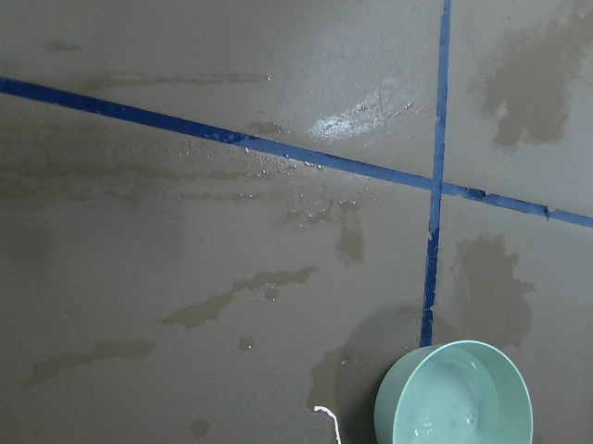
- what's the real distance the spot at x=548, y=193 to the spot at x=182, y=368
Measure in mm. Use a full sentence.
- The vector from the spot at x=548, y=193 to the spot at x=182, y=368 has a length of 359 millimeters.
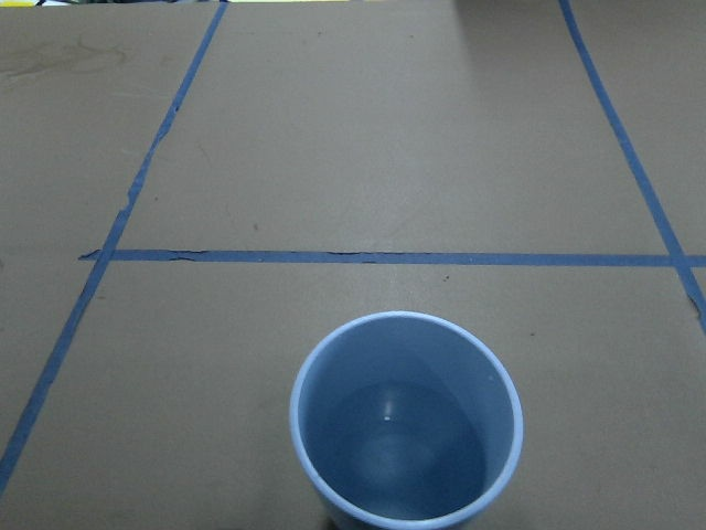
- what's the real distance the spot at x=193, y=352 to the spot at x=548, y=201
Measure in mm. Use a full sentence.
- The vector from the spot at x=193, y=352 to the spot at x=548, y=201 has a length of 276 millimeters.
